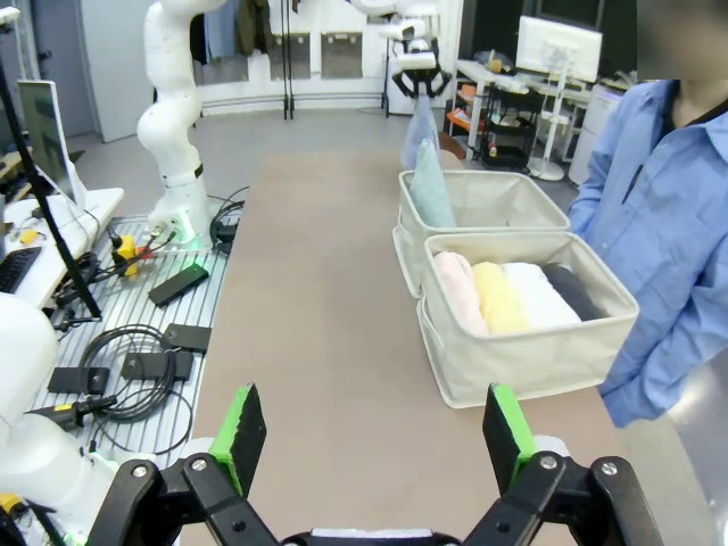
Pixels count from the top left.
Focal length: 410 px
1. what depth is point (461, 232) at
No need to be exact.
About 62 cm.
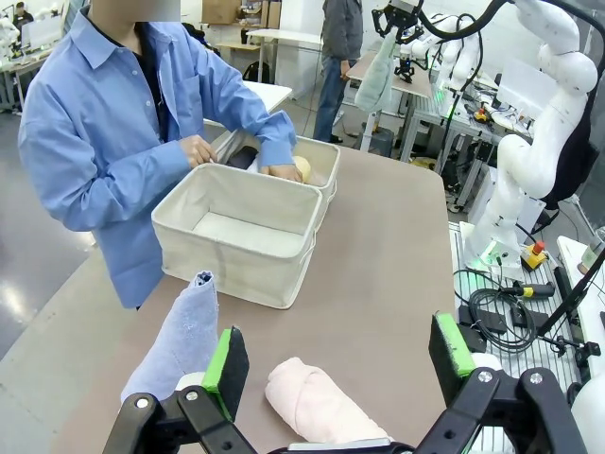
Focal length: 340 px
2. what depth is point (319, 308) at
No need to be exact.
About 64 cm.
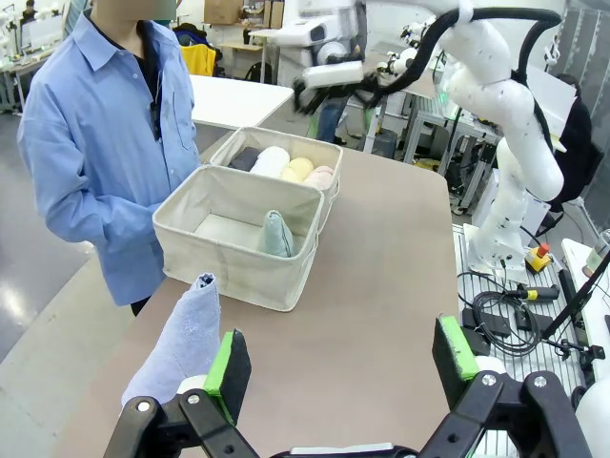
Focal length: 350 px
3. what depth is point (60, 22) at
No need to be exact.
About 284 cm.
